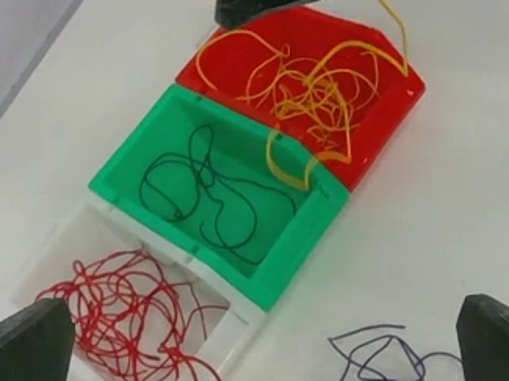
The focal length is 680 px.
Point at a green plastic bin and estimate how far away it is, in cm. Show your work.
Position in the image: (185, 179)
Opposite edges: (135, 128), (310, 250)
Apparent size = sqrt((310 - 135)**2 + (250 - 128)**2) = 213 px
True size ~ 18.4 cm
Distance = focal length * true size / apparent size = 680 * 18.4 / 213 = 58.7 cm
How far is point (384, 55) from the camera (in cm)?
56.9
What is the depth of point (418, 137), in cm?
59.7
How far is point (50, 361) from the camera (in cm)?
13.3
